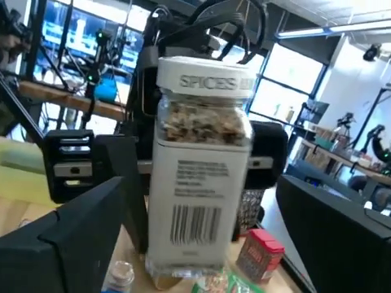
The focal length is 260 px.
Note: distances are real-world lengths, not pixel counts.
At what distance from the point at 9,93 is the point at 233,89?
2.020 ft

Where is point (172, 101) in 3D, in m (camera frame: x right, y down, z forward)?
(-0.011, -0.021, 0.124)

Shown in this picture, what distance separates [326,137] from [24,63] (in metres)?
3.414

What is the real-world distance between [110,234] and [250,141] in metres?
0.074

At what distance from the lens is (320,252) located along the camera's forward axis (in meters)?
0.083

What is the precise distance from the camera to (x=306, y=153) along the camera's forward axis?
11.915 ft

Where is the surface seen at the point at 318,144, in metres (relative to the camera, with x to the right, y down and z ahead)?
(1.598, -0.028, 3.533)

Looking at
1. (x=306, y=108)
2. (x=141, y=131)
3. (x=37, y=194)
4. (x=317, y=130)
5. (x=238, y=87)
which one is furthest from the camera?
(x=306, y=108)

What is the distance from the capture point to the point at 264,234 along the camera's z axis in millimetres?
537

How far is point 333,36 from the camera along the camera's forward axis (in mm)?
4264

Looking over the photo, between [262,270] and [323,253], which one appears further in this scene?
[262,270]

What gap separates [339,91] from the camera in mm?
4350

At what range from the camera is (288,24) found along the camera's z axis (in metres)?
4.145

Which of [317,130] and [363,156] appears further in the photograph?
[317,130]

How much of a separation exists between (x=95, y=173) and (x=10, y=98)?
0.520 m

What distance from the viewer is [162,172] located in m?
0.124

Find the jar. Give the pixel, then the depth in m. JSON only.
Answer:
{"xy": [196, 170], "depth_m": 0.125}

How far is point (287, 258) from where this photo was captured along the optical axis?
0.610 metres
